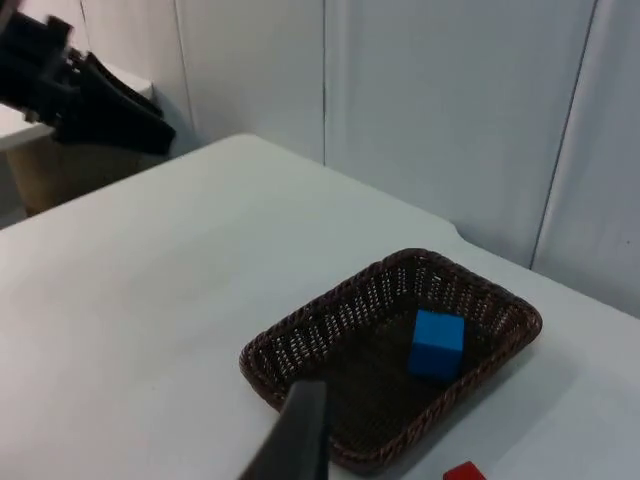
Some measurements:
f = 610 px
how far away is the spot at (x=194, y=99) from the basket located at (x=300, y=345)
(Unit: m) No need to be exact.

0.77 metres.

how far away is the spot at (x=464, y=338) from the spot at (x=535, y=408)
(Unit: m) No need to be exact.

0.11 metres.

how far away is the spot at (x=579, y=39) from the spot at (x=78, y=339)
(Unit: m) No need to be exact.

0.67 metres.

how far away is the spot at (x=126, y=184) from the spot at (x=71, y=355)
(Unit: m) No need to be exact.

0.40 metres.

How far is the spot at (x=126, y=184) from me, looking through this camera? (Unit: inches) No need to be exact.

40 inches.

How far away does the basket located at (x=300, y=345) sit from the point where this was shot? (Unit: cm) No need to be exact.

66 centimetres.

